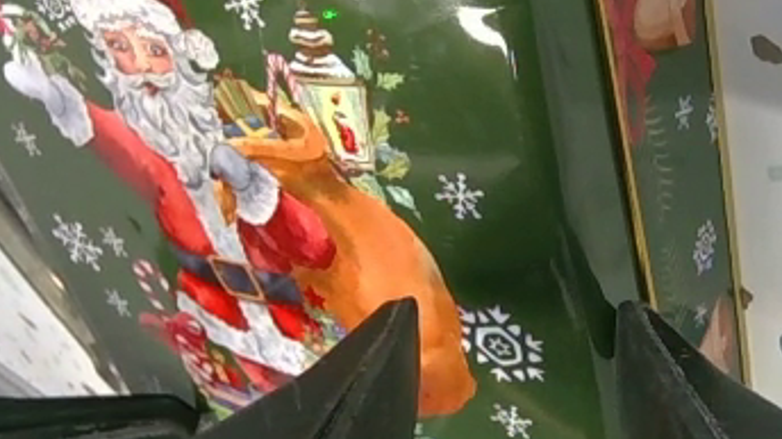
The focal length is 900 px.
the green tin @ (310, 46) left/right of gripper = left
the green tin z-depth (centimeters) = 13.9
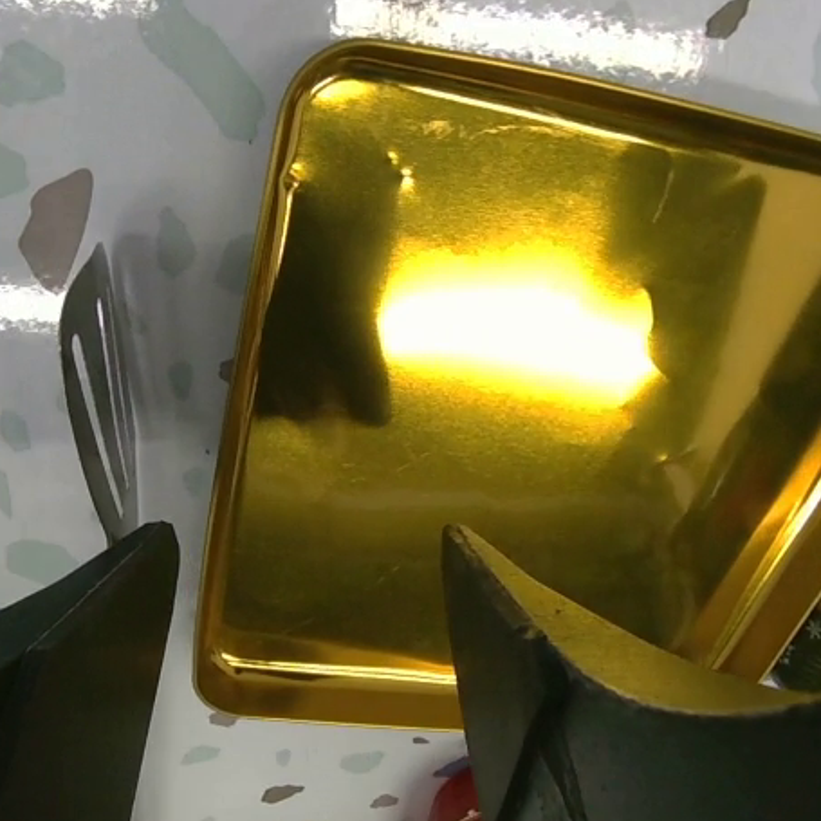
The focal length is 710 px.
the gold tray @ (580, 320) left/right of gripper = right
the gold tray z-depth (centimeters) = 16.8
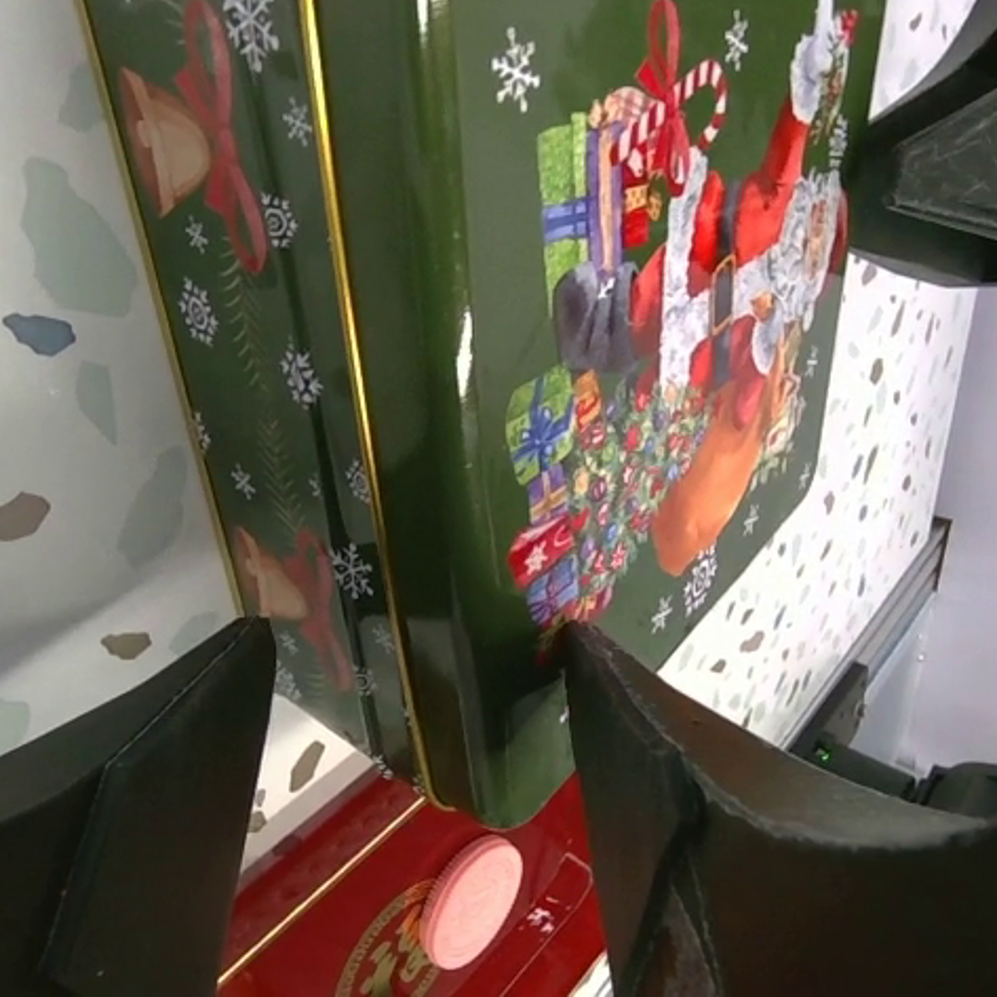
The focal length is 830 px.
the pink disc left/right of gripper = right
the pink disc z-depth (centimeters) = 27.0
